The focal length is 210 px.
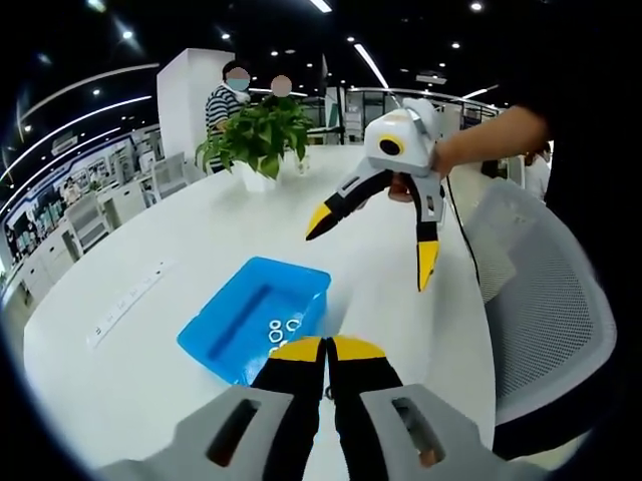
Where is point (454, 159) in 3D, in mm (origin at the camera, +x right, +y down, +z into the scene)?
(172, -108, 229)

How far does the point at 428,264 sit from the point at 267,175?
0.541m

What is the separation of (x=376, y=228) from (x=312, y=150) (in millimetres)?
1223

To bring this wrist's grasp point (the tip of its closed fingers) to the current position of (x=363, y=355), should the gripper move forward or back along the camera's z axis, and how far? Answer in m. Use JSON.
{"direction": "back", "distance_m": 0.033}

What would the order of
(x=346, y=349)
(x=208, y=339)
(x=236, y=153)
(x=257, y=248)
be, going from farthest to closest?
1. (x=236, y=153)
2. (x=257, y=248)
3. (x=208, y=339)
4. (x=346, y=349)

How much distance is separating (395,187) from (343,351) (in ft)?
0.734

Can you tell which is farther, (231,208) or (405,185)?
(231,208)

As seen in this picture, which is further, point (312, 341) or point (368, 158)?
point (368, 158)

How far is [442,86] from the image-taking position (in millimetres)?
3811

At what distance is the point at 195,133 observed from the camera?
226.9 cm

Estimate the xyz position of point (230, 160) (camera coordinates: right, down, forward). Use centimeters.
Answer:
(-31.3, -26.5, 61.1)

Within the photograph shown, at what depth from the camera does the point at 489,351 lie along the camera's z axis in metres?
0.182

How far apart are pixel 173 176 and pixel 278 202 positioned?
2.266 metres

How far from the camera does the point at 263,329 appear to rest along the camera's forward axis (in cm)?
24.7

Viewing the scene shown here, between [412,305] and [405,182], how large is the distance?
0.165 metres

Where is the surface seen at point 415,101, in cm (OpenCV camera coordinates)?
(9.9, -15.3, 18.0)

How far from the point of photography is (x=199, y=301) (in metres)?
0.286

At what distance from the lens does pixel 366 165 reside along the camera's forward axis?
250 mm

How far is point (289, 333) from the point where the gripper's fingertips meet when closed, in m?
0.145

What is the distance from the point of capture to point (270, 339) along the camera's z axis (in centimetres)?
23.1

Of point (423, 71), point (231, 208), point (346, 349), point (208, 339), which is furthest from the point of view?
point (423, 71)

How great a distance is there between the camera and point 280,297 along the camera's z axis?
0.966 ft

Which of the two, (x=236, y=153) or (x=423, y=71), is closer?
(x=236, y=153)

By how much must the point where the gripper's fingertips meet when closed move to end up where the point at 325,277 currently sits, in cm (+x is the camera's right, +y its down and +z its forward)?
(-0.4, -1.5, 14.2)

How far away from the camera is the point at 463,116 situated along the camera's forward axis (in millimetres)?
4136

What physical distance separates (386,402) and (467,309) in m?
0.277

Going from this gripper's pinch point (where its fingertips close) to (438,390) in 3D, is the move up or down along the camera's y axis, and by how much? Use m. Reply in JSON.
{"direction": "down", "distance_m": 0.100}
